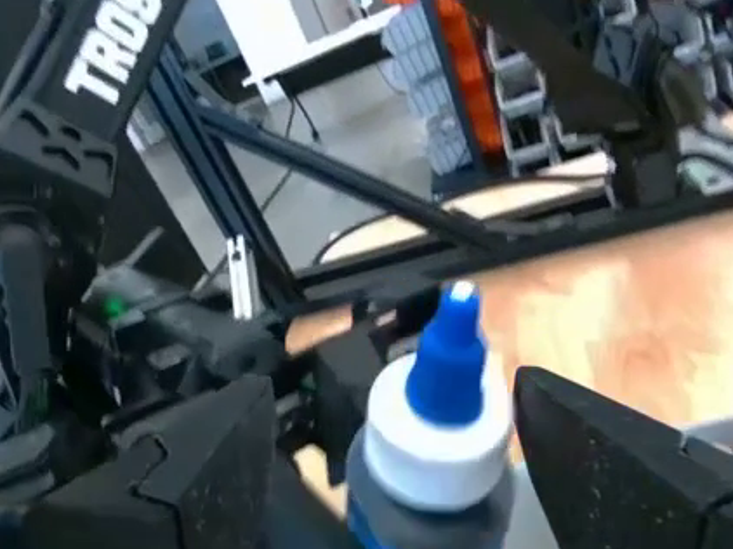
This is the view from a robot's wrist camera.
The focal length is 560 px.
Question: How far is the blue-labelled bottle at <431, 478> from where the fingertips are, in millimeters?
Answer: 18 mm

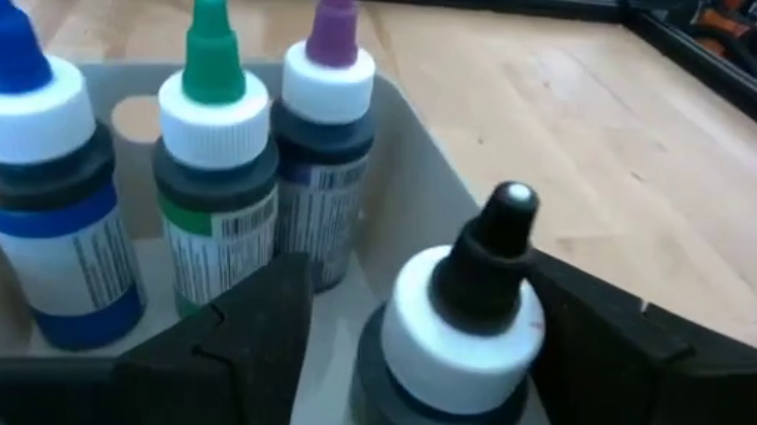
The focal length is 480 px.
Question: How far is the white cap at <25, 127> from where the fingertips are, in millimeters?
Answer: 94 mm

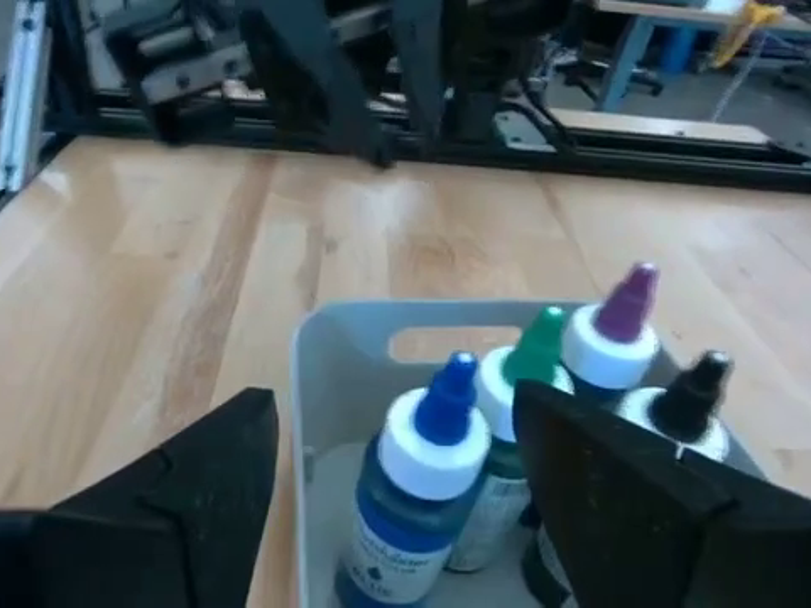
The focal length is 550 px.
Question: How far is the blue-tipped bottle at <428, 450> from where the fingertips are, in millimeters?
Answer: 36 mm

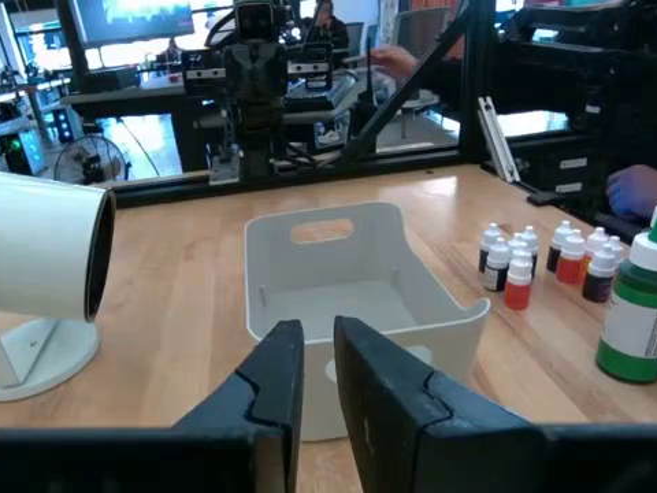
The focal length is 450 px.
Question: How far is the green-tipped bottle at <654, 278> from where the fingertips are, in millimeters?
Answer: 253 mm

